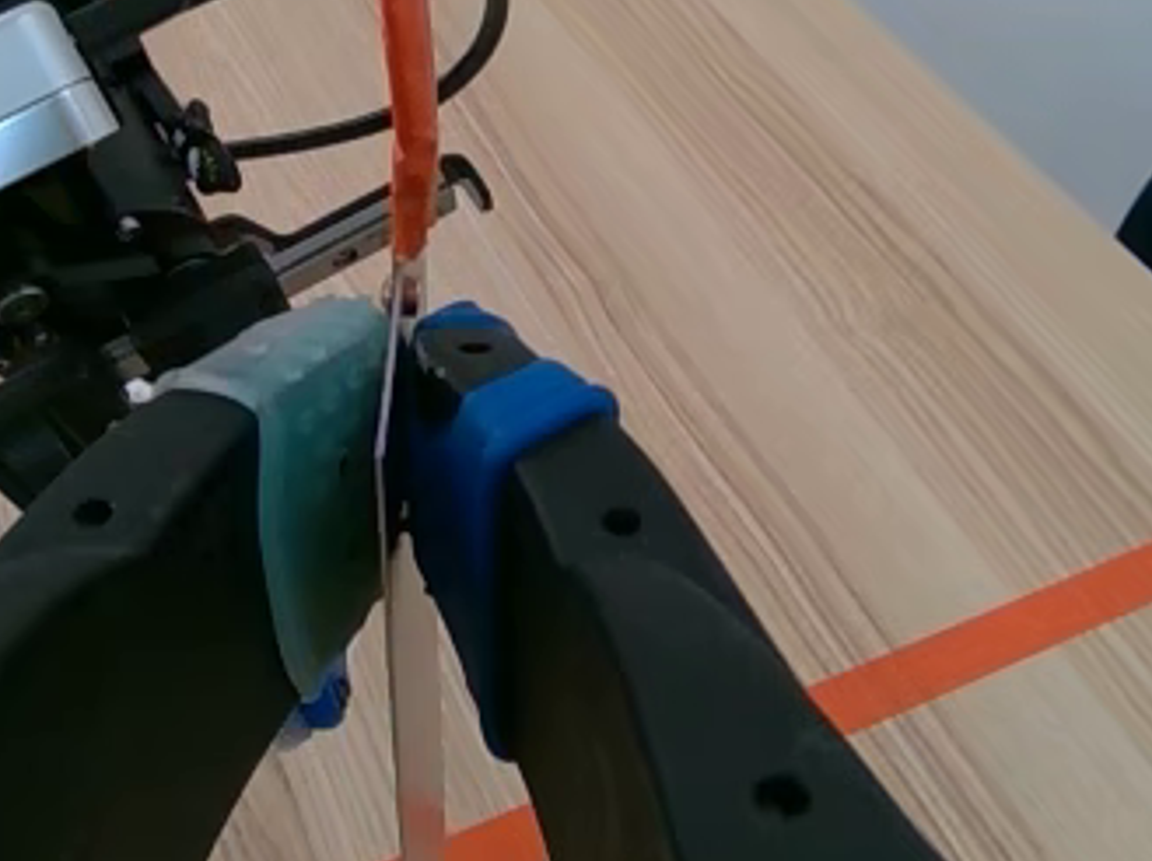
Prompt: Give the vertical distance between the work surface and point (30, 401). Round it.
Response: It's 21 centimeters up.

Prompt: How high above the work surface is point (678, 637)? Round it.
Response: Its height is 34 centimeters.

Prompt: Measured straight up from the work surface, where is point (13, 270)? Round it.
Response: Its height is 23 centimeters.

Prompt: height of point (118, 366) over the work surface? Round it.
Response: Its height is 20 centimeters.

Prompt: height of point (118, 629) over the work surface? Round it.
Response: It's 33 centimeters up.

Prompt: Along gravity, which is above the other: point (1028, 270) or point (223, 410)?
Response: It's point (223, 410).

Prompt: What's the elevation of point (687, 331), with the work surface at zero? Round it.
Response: It's 0 centimeters up.

